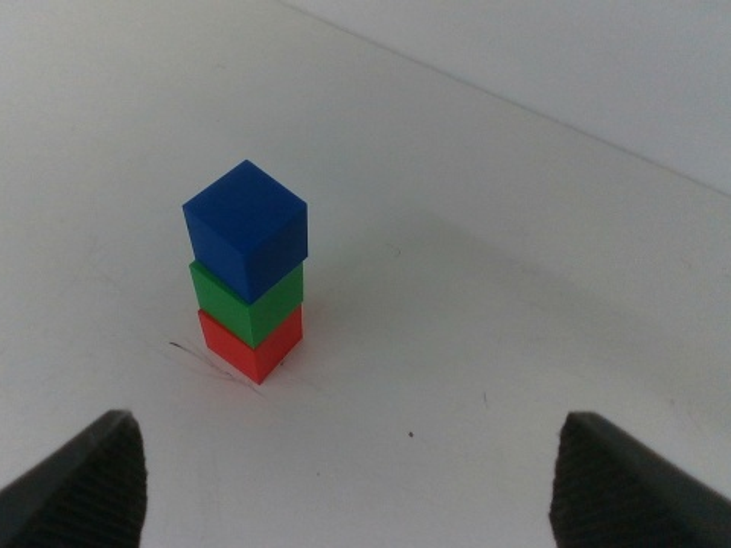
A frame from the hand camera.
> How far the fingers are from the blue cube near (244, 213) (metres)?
0.271 m
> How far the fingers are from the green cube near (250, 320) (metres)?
0.301 m
